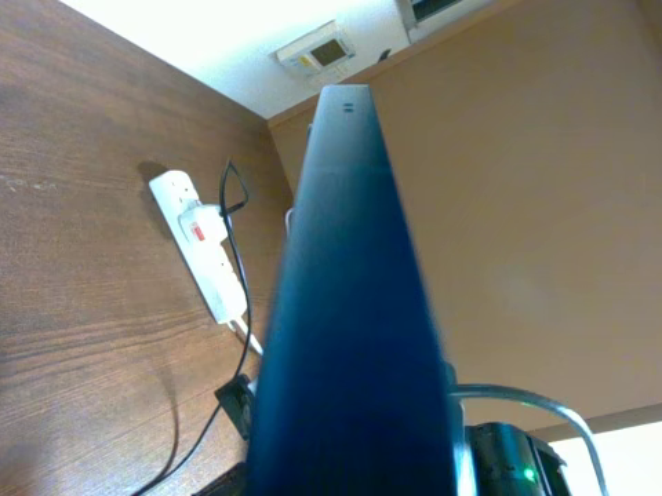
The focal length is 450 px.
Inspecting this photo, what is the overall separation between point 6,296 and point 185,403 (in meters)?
0.209

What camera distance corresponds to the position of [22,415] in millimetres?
334

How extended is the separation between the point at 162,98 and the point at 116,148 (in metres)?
0.166

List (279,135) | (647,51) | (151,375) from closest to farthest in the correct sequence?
(151,375)
(647,51)
(279,135)

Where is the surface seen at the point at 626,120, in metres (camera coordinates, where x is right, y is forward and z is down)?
(0.555, 0.812, -0.239)

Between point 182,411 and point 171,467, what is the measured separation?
18.20 inches

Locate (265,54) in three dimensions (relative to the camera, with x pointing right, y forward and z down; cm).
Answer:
(-11.5, 79.5, -34.3)

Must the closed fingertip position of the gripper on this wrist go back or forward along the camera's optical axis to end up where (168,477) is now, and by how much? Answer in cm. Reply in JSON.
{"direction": "back", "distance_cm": 3.6}

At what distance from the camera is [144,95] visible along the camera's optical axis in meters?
0.632

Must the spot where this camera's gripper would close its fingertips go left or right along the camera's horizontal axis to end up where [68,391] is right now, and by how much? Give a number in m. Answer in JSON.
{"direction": "left", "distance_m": 0.218}

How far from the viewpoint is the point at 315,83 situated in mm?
951

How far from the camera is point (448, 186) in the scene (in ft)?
3.015

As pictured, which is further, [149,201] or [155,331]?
[149,201]

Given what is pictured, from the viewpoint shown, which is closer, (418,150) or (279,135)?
(418,150)

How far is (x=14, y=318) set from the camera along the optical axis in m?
0.355

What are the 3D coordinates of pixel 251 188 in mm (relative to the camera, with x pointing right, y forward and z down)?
(-148, 847, -112)

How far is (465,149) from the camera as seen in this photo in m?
0.908

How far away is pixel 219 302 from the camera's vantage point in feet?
1.921

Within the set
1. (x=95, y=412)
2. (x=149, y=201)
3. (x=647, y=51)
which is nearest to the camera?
(x=95, y=412)

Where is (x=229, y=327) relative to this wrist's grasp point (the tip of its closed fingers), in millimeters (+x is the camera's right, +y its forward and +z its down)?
(-140, 520, 74)

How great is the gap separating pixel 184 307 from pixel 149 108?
29.1cm

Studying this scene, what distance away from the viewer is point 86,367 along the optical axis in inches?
15.58

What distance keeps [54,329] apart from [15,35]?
1.009ft

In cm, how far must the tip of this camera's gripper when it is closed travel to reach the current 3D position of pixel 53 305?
38.0

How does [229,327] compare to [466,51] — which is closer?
[229,327]

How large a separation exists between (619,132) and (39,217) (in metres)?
0.921

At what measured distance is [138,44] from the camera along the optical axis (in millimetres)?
662
